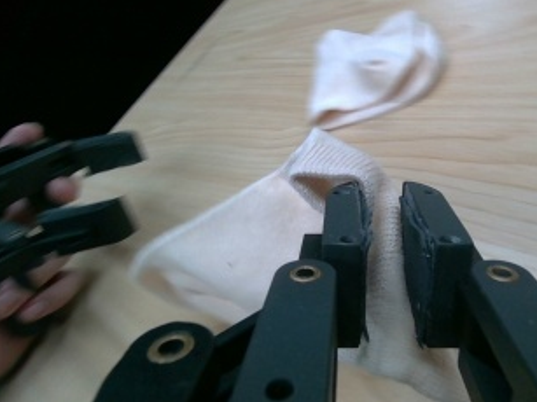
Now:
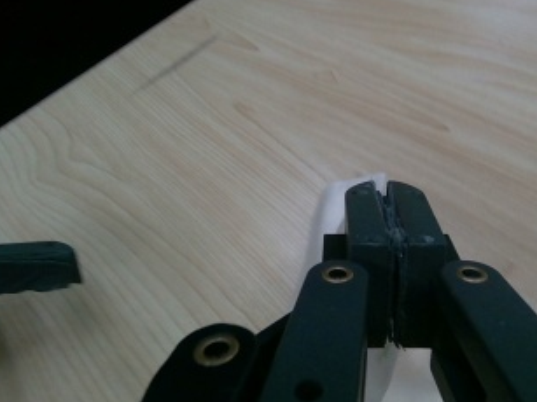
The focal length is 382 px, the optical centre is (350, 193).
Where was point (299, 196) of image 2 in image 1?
[287, 72]
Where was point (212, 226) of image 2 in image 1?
[240, 109]
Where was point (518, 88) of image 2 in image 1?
out of view
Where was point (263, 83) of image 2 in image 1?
[253, 42]
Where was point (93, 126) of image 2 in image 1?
[156, 112]
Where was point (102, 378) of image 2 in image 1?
[196, 192]
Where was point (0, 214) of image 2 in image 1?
[116, 171]
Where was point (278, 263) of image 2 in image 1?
[282, 101]
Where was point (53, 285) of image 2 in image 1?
moved
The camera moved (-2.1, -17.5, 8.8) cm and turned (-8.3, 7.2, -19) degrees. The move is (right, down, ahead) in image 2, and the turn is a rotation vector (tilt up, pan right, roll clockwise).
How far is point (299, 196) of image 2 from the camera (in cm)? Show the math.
Match in image 1: (287, 72)
Lens distortion: small
Corrected for the turn = (287, 72) rotated by (8.3, -7.2, 19) degrees = (288, -19)
Shift in y = -19 - 196 = -215 px
Pixels from centre = -19 - 193 = -212 px
Depth = (focal length · move down - pixels from centre · move ahead) / shift = (382 · (-17.5) - (-212) · 8.8) / (-215) = (-6685 - (-1865.6)) / (-215) = -4819.4 / (-215) = 22.4 cm
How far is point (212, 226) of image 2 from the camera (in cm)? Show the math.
Match in image 1: (240, 109)
Lens distortion: small
Corrected for the turn = (240, 109) rotated by (8.3, -7.2, 19) degrees = (226, 1)
Shift in y = 1 - 226 = -225 px
Pixels from centre = 1 - 193 = -192 px
Depth = (focal length · move down - pixels from centre · move ahead) / shift = (382 · (-17.5) - (-192) · 8.8) / (-225) = (-6685 - (-1689.6)) / (-225) = -4995.4 / (-225) = 22.2 cm
